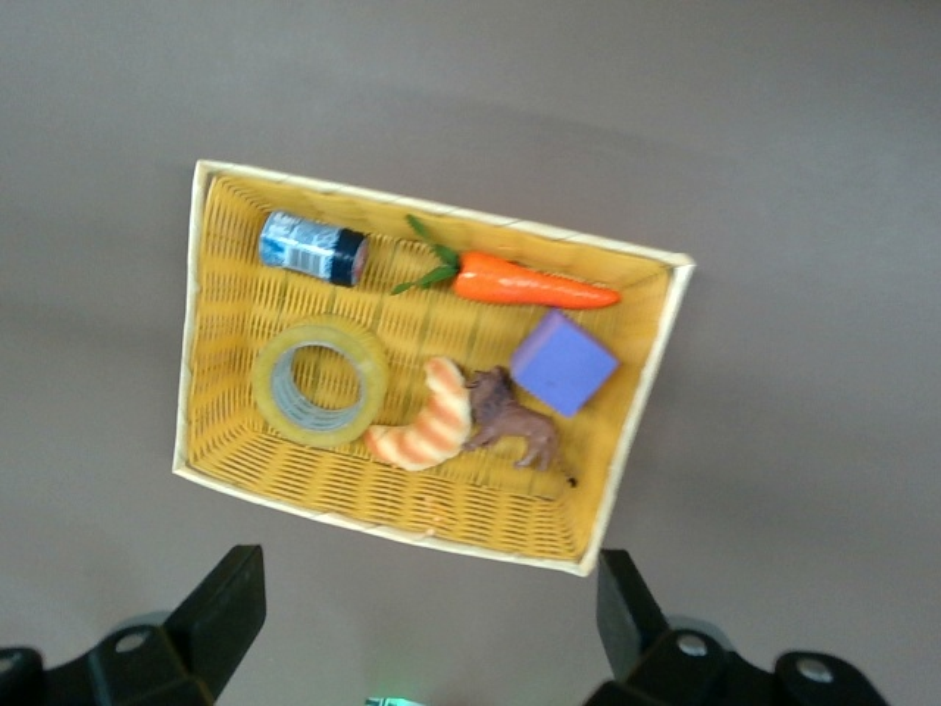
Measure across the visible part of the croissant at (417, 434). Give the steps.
Actual size ≈ 10.1 cm
Endpoints: (392, 463), (463, 383)
Size in the image = √((463 − 392)² + (463 − 383)²) = 107 px
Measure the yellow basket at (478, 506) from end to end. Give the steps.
Actual size ≈ 38.3 cm
Endpoints: (186, 325), (638, 417)
Size in the image = √((638 − 186)² + (417 − 325)²) = 461 px
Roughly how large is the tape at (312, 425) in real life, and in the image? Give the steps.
Actual size ≈ 11.5 cm
Endpoints: (258, 404), (385, 362)
Size in the image = √((385 − 258)² + (404 − 362)²) = 134 px
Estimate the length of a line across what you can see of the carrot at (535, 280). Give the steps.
Actual size ≈ 15.5 cm
Endpoints: (442, 262), (619, 297)
Size in the image = √((619 − 442)² + (297 − 262)²) = 180 px
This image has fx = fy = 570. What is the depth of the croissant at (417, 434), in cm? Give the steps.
Depth = focal length × actual size / size in the image = 570 × 10.1 / 107 = 53.8 cm
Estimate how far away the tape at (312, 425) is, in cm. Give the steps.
Depth = focal length × actual size / size in the image = 570 × 11.5 / 134 = 48.9 cm
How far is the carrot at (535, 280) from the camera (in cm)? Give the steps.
Depth = focal length × actual size / size in the image = 570 × 15.5 / 180 = 49.1 cm
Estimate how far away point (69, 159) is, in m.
0.501
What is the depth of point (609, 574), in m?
0.134
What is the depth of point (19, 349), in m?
0.548
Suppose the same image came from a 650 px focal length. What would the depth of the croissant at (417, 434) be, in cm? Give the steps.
Depth = focal length × actual size / size in the image = 650 × 10.1 / 107 = 61.4 cm
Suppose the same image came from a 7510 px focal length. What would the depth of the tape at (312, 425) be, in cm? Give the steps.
Depth = focal length × actual size / size in the image = 7510 × 11.5 / 134 = 644.5 cm
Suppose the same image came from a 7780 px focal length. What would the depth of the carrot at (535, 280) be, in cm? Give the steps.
Depth = focal length × actual size / size in the image = 7780 × 15.5 / 180 = 669.9 cm
